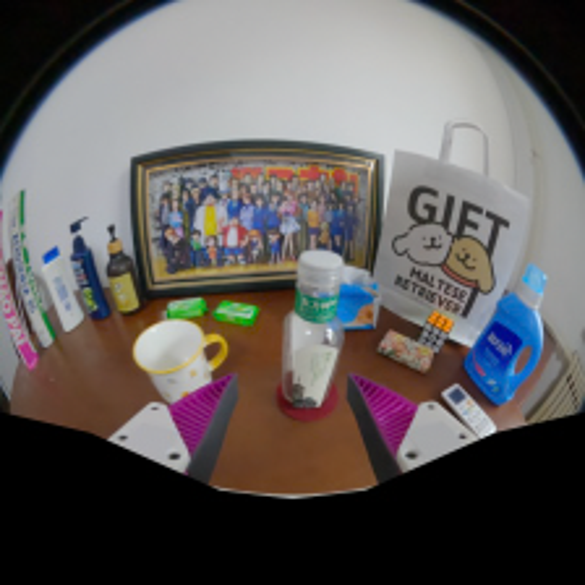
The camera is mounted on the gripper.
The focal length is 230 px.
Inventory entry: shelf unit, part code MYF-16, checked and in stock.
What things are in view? A framed group photo, a gift bag, a mug, a clear bottle, two green packets, a blue detergent bottle, a remote, a puzzle cube, and several pump bottles and tubes are on a brown table.
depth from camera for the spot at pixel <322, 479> Approximately 19.1 cm
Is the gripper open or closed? It is open.
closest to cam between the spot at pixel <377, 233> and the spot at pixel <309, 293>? The spot at pixel <309, 293>
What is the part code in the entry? The part code is MYF-16.
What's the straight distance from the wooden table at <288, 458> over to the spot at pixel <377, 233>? Approximately 51.8 cm
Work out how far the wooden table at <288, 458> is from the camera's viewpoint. Approximately 21.7 cm
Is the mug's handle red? No, the handle is yellow.
